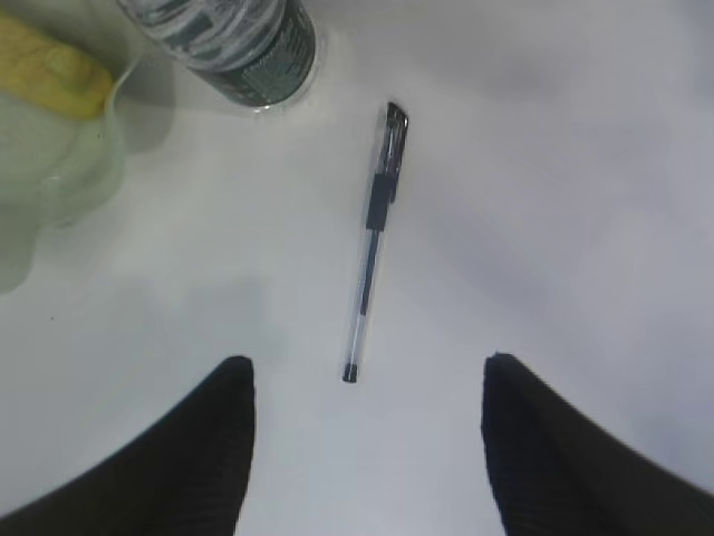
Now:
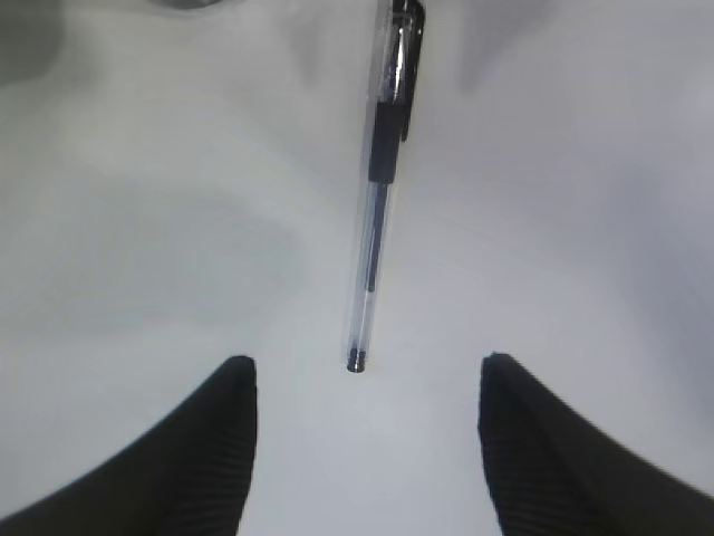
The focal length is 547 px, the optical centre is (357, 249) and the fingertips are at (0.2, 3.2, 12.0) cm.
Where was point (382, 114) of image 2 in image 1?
[377, 182]
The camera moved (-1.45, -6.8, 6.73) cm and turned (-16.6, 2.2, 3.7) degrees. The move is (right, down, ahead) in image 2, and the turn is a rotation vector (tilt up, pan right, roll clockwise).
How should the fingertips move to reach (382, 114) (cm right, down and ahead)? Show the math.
Match in image 1: (377, 182)
Lens distortion: small
Without the rotation = (377, 182) rotated by (16.6, -2.2, -3.7) degrees = (346, 10)
Disparity in y = 10 - 114 = -104 px
Pixels from centre = 10 - 249 = -239 px
Depth = (focal length * move down - pixels from centre * move ahead) / disparity = (547 * (-6.8) - (-239) * 6.73) / (-104) = (-3719.6 - (-1608.47)) / (-104) = -2111.13 / (-104) = 20.3 cm
Right of the camera = (x - centre x) * depth / focal length = (382 - 357) * 20.3 / 547 = 0.9 cm
Down from the camera = (y - centre y) * depth / focal length = (114 - 249) * 20.3 / 547 = -5.0 cm
Offset = (right, down, depth) - fingertips = (0.9, -5.0, 20.3) - (0.2, 3.2, 12.0) = (0.7, -8.2, 8.3) cm
Between the fingers? no
